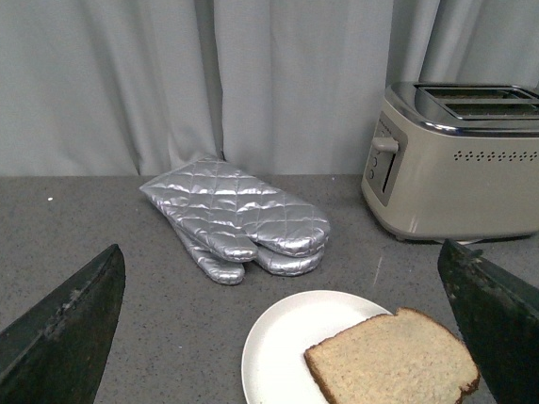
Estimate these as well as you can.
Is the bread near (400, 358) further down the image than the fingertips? Yes.
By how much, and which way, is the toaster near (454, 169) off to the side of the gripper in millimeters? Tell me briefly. 250 millimeters right or so.
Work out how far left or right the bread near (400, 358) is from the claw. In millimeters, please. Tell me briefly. Probably 145 millimeters right.
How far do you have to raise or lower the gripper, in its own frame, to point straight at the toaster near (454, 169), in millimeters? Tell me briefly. It's 146 millimeters down.
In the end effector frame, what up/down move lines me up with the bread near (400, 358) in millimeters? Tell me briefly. 264 millimeters down in the tool frame.
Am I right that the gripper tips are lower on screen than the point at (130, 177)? Yes.
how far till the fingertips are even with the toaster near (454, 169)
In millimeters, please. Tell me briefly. 325 millimeters from the fingertips.
